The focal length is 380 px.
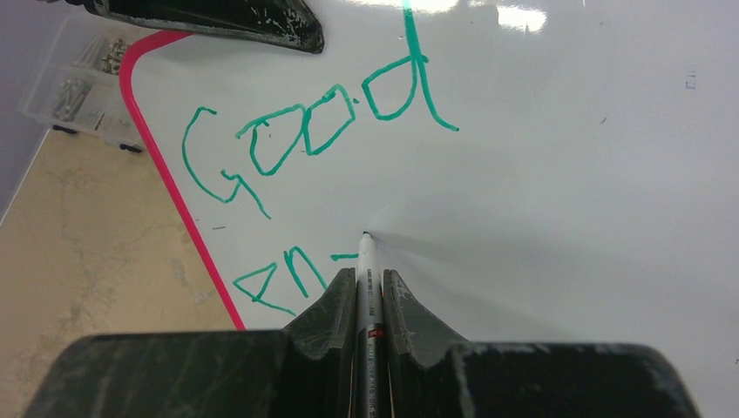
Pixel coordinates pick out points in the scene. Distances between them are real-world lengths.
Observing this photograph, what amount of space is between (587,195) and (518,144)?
0.040 meters

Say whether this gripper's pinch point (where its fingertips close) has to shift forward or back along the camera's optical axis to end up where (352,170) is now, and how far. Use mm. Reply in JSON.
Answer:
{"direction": "forward", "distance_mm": 34}

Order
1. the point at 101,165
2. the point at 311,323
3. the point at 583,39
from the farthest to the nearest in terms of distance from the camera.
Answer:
1. the point at 101,165
2. the point at 583,39
3. the point at 311,323

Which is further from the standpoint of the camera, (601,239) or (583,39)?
(601,239)

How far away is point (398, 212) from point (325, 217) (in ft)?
0.125

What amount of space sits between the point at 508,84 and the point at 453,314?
12.4 centimetres

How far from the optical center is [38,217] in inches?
17.68

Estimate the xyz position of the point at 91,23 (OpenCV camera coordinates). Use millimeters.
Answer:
(-353, -237, 462)

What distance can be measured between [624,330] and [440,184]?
12.3 cm

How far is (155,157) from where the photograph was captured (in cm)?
19.2

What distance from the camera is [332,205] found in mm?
192

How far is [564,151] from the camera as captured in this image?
0.164 metres

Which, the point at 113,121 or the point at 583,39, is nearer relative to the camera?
the point at 583,39

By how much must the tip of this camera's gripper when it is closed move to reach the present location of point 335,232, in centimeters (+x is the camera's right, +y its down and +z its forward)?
(-2.0, -1.6, 5.0)

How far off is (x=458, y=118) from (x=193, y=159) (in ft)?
0.432

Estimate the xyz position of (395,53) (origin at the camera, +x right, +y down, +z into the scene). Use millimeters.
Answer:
(8, -67, 158)

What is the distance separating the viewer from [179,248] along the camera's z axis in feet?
1.238

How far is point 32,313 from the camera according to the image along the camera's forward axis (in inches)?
16.54

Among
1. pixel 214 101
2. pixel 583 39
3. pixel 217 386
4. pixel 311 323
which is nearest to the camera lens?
pixel 217 386

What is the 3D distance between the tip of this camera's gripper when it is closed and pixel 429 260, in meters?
0.057

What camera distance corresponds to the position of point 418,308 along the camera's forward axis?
10.1 centimetres

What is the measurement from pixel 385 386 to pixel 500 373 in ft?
0.225

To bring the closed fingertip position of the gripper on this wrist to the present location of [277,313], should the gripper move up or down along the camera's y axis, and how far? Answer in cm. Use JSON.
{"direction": "down", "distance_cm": 3.4}

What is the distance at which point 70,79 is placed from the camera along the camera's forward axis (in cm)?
44.2

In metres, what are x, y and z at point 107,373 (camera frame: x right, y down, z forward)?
(-0.024, 0.014, 0.033)

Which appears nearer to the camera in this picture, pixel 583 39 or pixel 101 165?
pixel 583 39

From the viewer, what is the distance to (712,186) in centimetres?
15.9
